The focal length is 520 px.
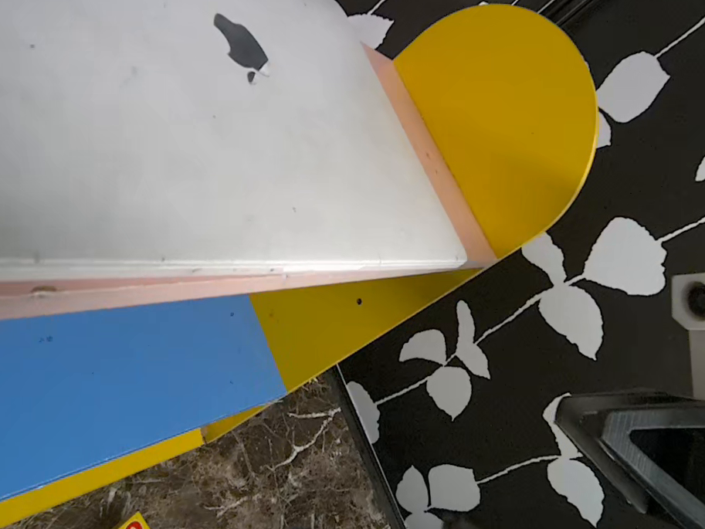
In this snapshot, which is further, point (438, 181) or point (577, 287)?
point (577, 287)

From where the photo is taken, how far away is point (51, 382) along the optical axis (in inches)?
15.27

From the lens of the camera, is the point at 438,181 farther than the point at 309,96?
Yes

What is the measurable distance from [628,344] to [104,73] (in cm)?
70.9

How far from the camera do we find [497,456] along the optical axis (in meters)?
0.795

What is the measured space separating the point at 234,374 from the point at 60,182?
40.5cm

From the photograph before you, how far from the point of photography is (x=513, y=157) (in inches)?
16.23

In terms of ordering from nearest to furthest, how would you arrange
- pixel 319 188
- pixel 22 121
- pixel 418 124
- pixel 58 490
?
pixel 22 121 < pixel 319 188 < pixel 418 124 < pixel 58 490

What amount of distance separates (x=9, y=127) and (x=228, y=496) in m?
0.563

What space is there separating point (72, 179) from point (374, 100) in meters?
0.237

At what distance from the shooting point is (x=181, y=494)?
57.5cm

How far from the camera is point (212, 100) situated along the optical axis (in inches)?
7.78

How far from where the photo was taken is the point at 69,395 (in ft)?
1.287

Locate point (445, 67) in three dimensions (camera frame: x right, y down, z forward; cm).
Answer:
(8.2, -16.0, 44.4)

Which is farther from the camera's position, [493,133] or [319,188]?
[493,133]

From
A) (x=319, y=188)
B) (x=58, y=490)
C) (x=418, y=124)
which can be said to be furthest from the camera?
(x=58, y=490)

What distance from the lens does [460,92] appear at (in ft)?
1.431

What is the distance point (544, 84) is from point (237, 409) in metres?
0.380

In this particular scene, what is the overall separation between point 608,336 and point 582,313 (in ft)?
0.141

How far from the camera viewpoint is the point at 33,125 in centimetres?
13.4

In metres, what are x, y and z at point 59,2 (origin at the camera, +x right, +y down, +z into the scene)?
(-0.089, -0.075, 0.162)

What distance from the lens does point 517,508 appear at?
780 mm

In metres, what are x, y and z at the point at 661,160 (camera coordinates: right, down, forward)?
(0.406, -0.129, 0.659)
